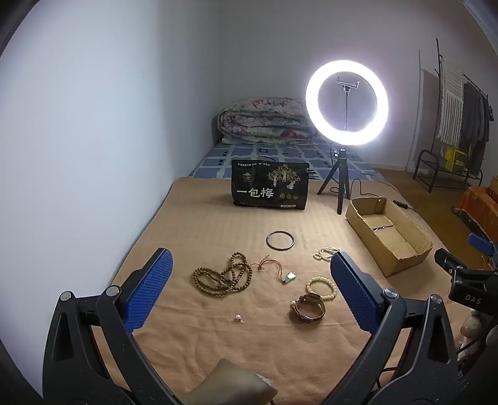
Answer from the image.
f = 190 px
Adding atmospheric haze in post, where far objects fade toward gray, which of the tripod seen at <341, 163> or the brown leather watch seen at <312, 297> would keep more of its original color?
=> the brown leather watch
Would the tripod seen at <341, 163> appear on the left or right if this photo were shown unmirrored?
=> right
